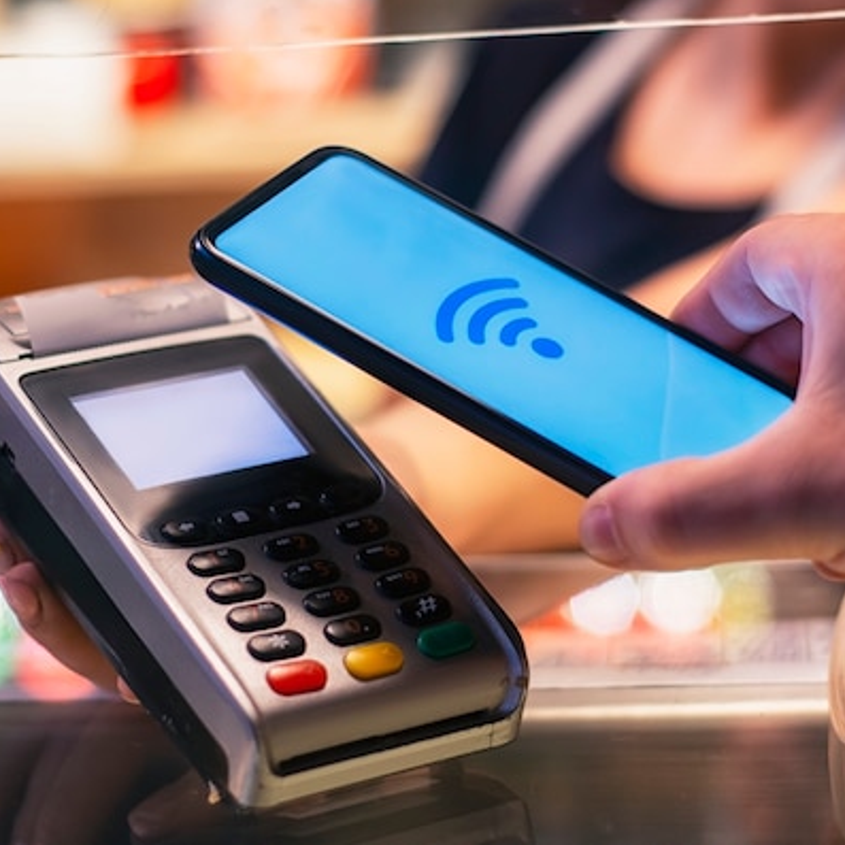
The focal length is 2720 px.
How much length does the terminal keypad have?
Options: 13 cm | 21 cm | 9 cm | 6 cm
9 cm
